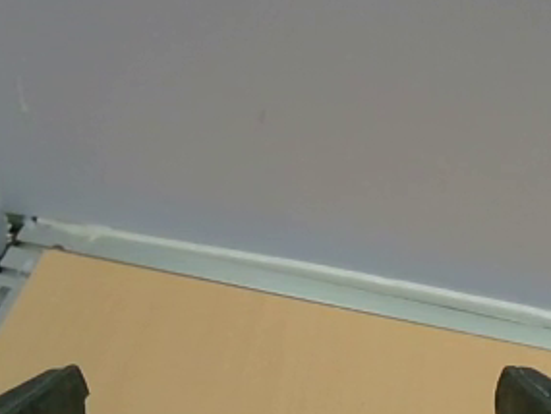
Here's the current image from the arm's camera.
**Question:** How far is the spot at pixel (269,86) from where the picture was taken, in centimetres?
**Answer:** Its depth is about 49.9 centimetres.

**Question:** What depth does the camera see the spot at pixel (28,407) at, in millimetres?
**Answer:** About 122 millimetres from the camera.

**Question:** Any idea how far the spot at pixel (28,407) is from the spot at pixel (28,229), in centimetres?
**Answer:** The distance is about 53.2 centimetres.

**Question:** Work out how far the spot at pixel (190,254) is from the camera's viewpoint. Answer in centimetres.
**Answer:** The spot at pixel (190,254) sits about 60.3 centimetres away.

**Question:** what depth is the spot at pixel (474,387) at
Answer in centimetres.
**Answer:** Looks like 51.7 centimetres.

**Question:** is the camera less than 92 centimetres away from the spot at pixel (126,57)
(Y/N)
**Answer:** Y

